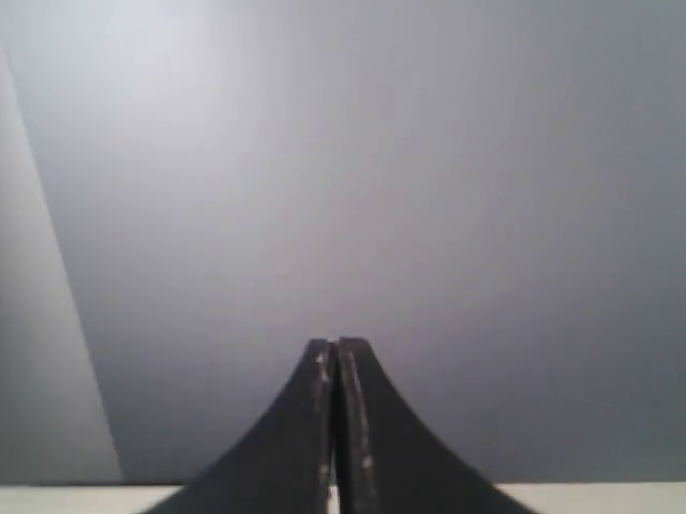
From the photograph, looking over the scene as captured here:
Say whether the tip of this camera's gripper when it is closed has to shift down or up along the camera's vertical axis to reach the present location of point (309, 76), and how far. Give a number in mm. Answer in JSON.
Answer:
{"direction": "up", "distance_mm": 258}

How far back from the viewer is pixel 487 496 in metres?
0.062

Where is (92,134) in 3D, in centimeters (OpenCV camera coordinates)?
(-37.7, -15.3, 80.8)

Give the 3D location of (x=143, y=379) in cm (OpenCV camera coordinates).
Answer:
(-36.6, 26.7, 98.3)

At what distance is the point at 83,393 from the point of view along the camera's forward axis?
990mm

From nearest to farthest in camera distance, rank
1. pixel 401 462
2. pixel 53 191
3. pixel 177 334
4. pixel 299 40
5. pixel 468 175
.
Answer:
pixel 401 462, pixel 299 40, pixel 468 175, pixel 53 191, pixel 177 334

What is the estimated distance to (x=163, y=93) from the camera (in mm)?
774

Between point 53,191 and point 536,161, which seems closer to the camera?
point 536,161

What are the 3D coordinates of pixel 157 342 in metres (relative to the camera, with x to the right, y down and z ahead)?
(-0.330, 0.192, 0.949)

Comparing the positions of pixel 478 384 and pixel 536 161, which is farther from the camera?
pixel 478 384

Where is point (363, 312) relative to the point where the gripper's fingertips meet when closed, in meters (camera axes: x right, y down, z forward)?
(0.038, 0.096, 0.757)

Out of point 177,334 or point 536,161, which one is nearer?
point 536,161

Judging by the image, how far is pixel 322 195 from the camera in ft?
2.691

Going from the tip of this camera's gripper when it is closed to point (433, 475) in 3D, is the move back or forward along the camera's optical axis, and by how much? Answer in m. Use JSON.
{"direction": "back", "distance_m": 0.053}

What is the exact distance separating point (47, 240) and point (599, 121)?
0.890 metres

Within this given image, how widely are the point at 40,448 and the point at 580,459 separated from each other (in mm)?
989

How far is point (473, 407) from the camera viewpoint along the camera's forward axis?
0.886 m

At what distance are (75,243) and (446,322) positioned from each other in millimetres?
630

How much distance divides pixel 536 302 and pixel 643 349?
0.569ft

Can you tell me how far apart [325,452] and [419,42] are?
71.9 centimetres

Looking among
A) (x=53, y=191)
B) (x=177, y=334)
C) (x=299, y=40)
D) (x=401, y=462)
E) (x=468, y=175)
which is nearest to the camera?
(x=401, y=462)

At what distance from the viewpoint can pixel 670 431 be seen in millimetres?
839

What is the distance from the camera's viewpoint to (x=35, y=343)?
97.3 centimetres

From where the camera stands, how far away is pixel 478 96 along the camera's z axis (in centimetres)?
74.4

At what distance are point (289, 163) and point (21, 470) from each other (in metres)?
0.837

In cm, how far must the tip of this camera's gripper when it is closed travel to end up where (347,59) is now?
67.9

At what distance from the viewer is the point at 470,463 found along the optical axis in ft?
2.977
